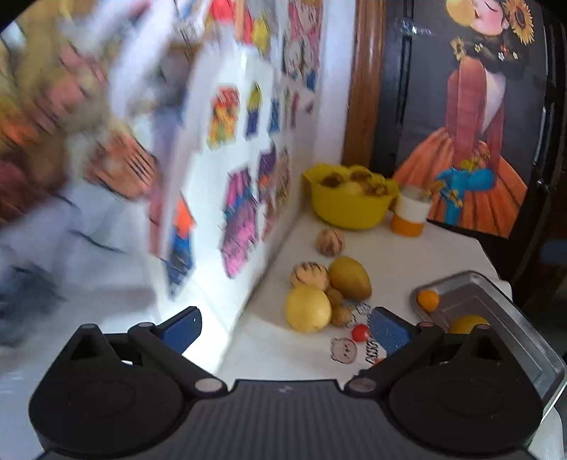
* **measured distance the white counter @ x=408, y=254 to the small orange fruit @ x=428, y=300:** 6.5 inches.
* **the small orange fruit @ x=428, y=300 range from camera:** 13.4 inches.
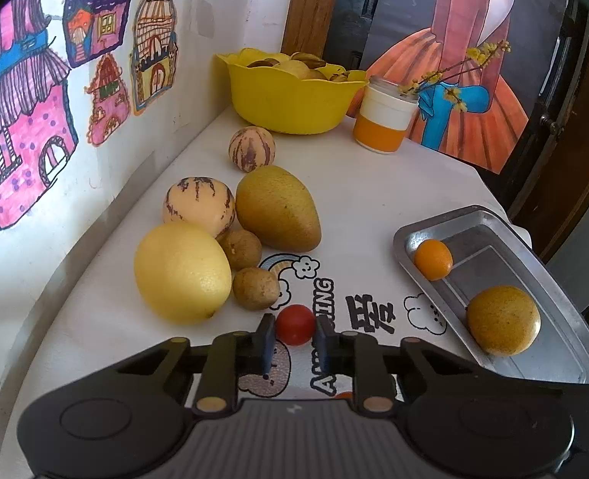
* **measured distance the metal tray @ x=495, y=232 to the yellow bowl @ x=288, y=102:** 12.0 inches.
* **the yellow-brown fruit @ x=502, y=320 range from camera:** 6.0 inches.
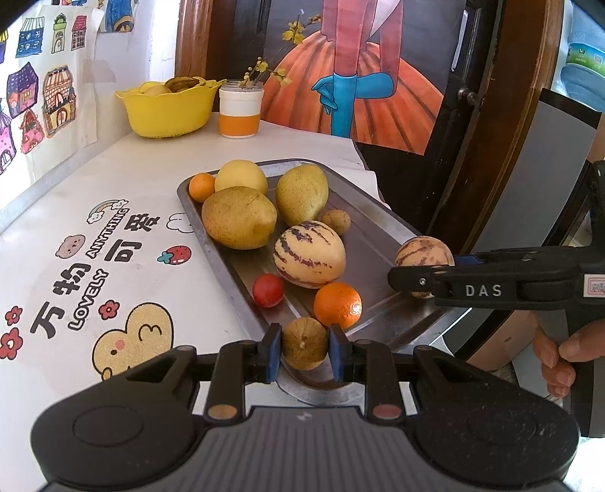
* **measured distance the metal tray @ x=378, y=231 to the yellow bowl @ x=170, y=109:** 15.2 inches.
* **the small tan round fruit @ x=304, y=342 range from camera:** 5.2 inches.
